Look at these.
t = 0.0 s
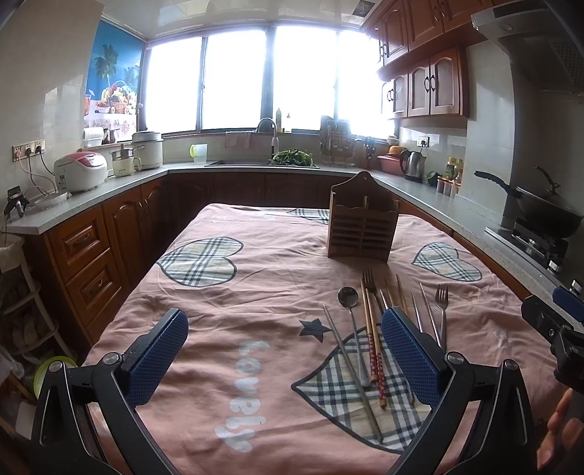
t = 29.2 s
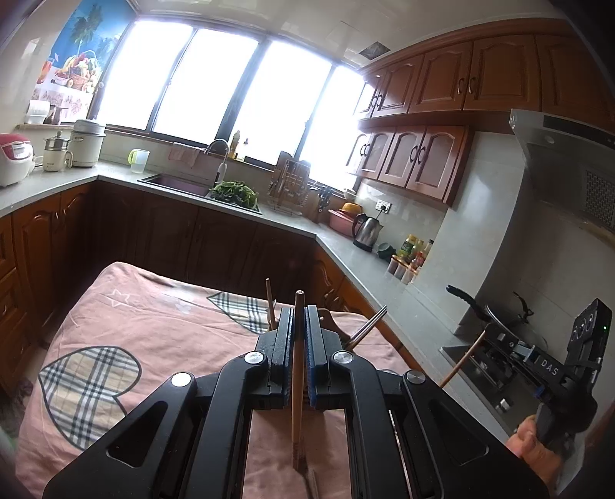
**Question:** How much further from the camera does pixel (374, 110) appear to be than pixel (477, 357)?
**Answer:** about 83.6 centimetres

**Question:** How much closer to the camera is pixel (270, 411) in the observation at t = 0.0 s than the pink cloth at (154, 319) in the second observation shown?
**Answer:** 22.7 centimetres

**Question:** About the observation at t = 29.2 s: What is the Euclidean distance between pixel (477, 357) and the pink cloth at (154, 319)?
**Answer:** about 93.7 centimetres

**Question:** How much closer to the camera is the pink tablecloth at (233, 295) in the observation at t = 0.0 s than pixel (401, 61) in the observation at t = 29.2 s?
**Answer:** 77.3 centimetres

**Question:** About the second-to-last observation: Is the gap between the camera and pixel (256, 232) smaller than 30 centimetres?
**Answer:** no

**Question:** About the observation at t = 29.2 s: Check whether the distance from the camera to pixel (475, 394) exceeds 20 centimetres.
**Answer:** yes

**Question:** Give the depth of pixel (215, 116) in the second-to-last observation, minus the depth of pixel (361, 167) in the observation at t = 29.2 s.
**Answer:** 35.8 centimetres

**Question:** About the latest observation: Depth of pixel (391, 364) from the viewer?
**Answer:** about 54.6 centimetres

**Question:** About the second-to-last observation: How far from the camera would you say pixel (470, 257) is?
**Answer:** about 51.0 centimetres

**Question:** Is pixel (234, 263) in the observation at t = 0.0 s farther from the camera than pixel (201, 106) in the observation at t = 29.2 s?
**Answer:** no

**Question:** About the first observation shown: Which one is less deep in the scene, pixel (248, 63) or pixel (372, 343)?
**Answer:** pixel (372, 343)

